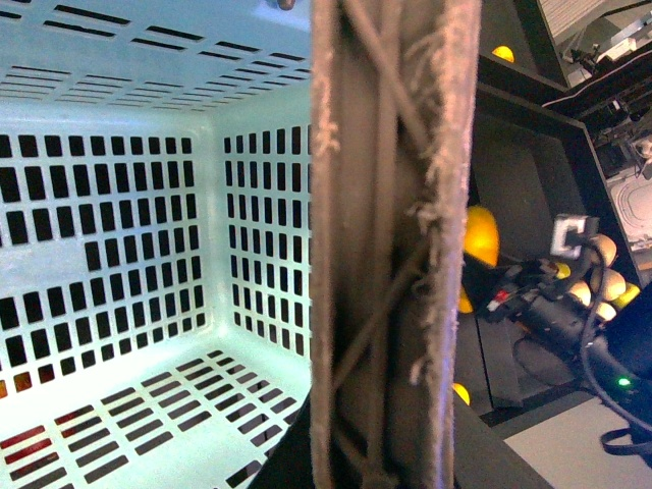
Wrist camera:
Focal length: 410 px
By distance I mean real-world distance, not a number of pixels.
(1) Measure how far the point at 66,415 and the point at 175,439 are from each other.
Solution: 87 millimetres.
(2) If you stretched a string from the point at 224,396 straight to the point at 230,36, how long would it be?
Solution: 243 millimetres.
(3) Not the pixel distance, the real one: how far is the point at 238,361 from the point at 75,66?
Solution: 239 millimetres.
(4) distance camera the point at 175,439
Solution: 265 millimetres.
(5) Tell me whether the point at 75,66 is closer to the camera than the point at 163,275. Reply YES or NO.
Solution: YES.
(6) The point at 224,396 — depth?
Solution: 300 millimetres.
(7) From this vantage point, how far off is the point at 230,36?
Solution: 155 millimetres.
